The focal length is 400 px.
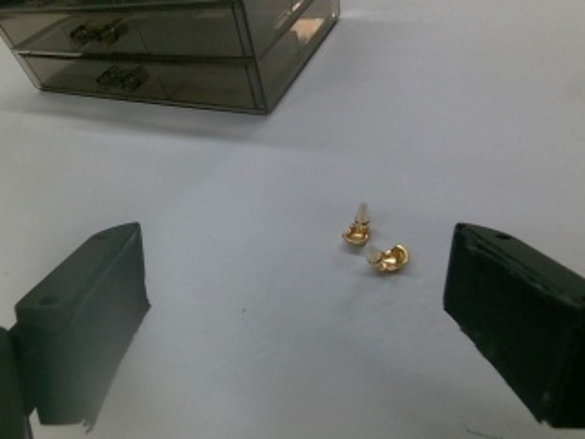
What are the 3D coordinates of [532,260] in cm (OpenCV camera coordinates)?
(4.5, 0.8, 7.8)

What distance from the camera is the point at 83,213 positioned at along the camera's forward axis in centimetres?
21.5

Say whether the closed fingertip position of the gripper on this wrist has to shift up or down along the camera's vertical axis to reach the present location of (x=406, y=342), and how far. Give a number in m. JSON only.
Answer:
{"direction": "down", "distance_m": 0.037}

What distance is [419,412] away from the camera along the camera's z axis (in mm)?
128

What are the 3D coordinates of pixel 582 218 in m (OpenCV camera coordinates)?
(0.113, 0.000, 0.165)

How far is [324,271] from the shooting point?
0.547ft

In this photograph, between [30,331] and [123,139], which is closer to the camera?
[30,331]

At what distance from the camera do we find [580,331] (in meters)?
0.065

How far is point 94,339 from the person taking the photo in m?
0.068

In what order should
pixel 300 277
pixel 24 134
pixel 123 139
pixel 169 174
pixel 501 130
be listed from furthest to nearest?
1. pixel 24 134
2. pixel 123 139
3. pixel 169 174
4. pixel 501 130
5. pixel 300 277

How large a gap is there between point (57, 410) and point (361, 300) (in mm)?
113

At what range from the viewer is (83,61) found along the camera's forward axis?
27.3cm

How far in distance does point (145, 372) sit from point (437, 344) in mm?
108

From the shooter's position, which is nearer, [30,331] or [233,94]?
[30,331]

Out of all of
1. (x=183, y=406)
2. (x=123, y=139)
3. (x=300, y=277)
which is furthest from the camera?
(x=123, y=139)

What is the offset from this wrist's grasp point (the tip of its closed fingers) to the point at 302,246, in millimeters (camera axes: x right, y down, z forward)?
(5, 5, 64)

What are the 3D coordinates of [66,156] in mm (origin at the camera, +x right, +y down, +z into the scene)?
(-152, -43, 256)

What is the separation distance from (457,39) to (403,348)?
212 mm

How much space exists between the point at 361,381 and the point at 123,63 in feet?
0.801

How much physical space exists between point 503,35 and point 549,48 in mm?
28

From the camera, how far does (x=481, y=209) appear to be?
6.87 inches

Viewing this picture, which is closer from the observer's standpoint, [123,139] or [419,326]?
[419,326]

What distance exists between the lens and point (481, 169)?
189 millimetres

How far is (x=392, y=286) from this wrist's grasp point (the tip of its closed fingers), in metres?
0.063

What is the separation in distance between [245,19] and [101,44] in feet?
0.386

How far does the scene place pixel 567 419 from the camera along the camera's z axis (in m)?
0.070

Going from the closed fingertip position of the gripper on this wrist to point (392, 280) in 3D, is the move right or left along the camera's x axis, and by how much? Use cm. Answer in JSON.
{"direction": "right", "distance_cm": 3.9}
